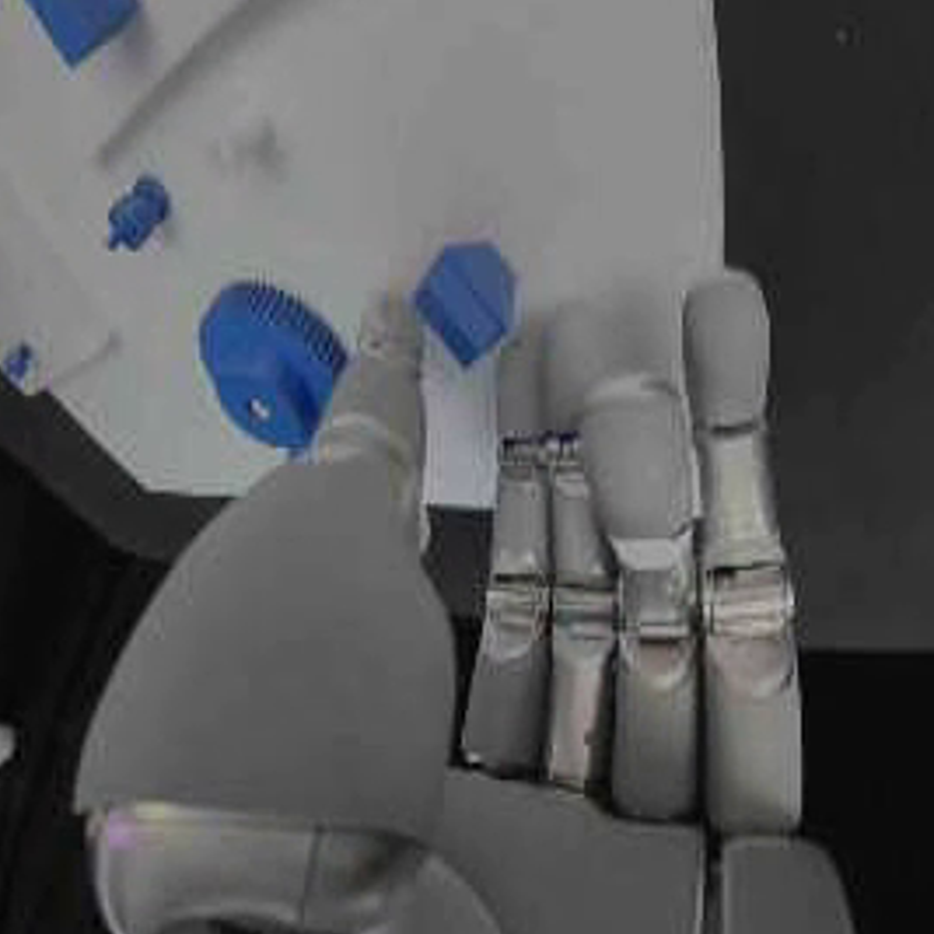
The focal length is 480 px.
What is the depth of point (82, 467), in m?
0.36
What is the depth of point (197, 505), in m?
0.33
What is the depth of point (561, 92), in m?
0.09
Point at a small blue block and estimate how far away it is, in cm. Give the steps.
Position in the image: (467, 295)
Edge pixels: (430, 329), (510, 267)
Apparent size = √((510 − 430)² + (329 − 267)²) = 101 px
Real size ≈ 2.5 cm
Depth = focal length × real size / apparent size = 480 × 2.5 / 101 = 11.9 cm
